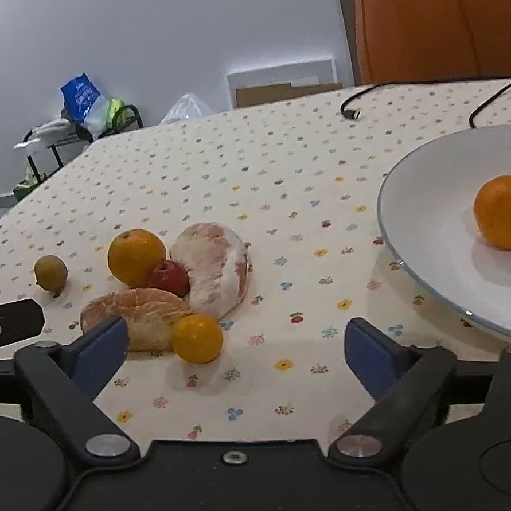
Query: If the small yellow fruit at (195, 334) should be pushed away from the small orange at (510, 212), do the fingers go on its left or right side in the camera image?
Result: Right
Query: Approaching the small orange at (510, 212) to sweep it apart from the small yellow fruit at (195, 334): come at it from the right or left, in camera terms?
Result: Left
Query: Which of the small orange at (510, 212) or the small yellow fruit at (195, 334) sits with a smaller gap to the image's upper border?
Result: The small orange
